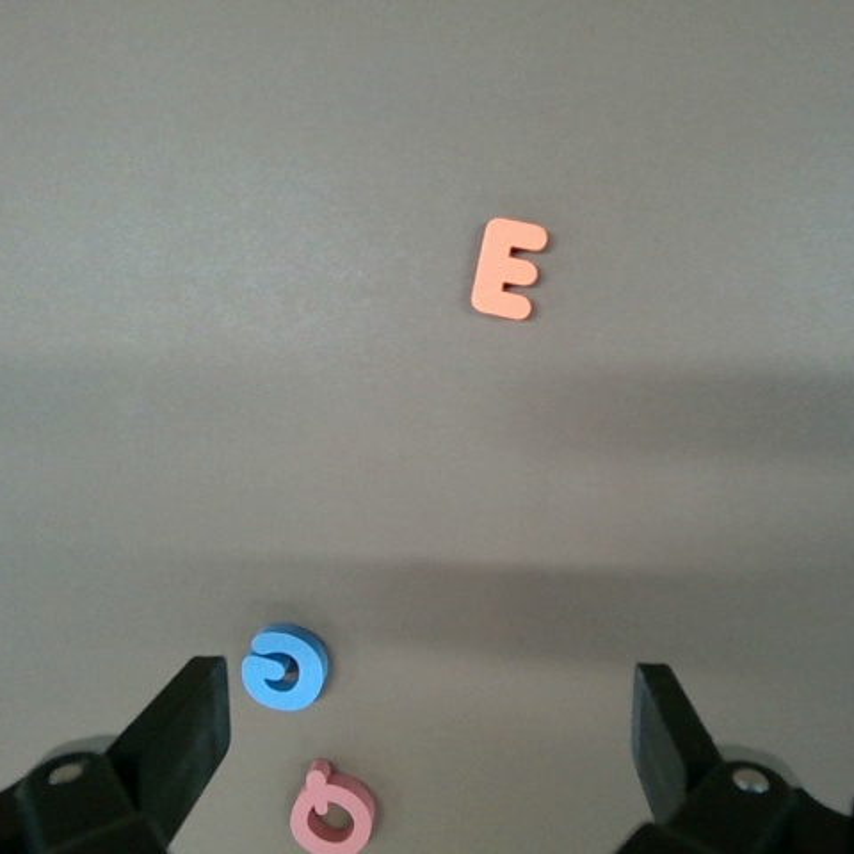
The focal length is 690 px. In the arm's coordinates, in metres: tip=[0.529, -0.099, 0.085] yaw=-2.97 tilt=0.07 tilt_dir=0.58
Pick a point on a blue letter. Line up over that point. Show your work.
Blue letter: pixel (283, 666)
Spot straight below the gripper: (464, 573)
Offset right in the picture: about -0.070 m
Offset up in the picture: about -0.035 m
Picture right, in the arm's axes = (cos(yaw), sin(yaw)) = (cos(-2.97), sin(-2.97)) = (-0.985, -0.171)
Picture up, in the arm's axes = (-sin(yaw), cos(yaw)) = (0.171, -0.985)
Move = offset right * picture right + offset up * picture up = -0.070 * (-0.985, -0.171) + (-0.035) * (0.171, -0.985) = (0.063, 0.046) m
Goal = tip + move = (0.529, -0.099) + (0.063, 0.046) = (0.592, -0.053) m
Distance to move = sqrt(0.063^2 + 0.046^2) = 0.078 m
Lined up before moving (within 0.02 m)? 0.078 >= 0.02, so no
